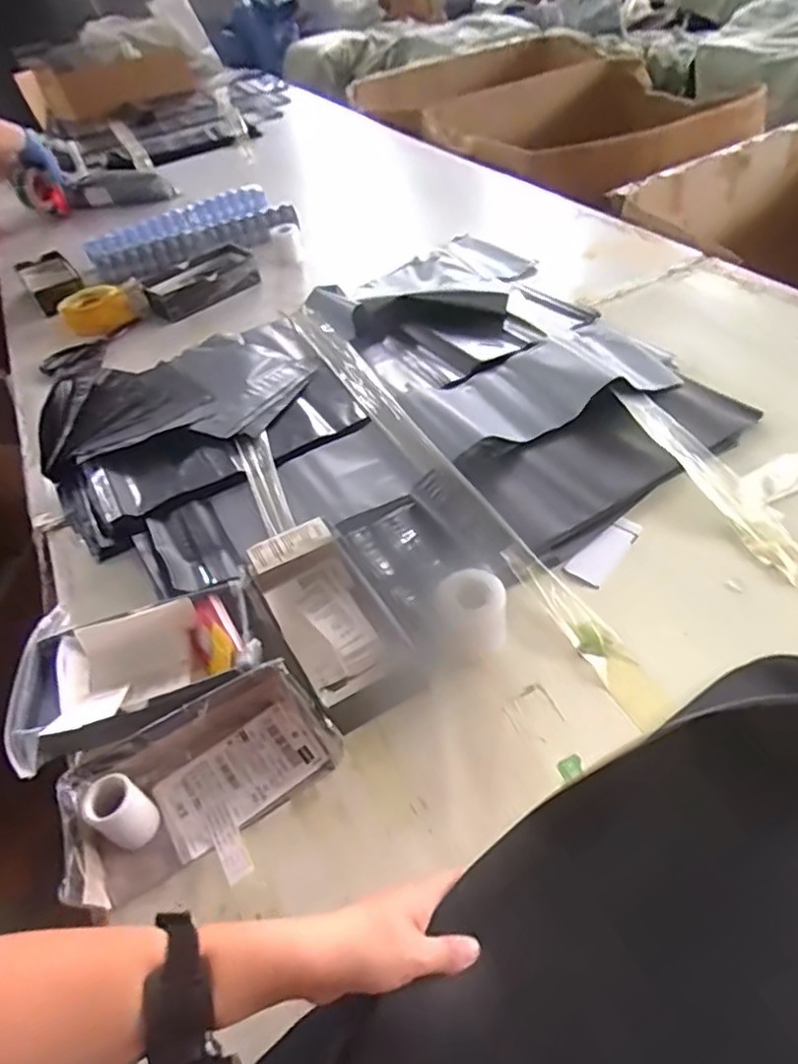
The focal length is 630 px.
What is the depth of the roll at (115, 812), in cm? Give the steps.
Opposite edges: (90, 785), (150, 842)
True span: about 7.0 cm
Span in the image = sqrt((150 - 90)^2 + (842 - 785)^2) = 83 px
Distance from the camera = focal length * true span / span in the image = 630 * 7.0 / 83 = 53.1 cm
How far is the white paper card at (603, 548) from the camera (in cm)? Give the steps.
Opposite edges: (577, 580), (635, 522)
True span: about 9.2 cm
Span in the image = sqrt((635 - 577)^2 + (580 - 522)^2) = 82 px
Distance from the camera = focal length * true span / span in the image = 630 * 9.2 / 82 = 70.7 cm
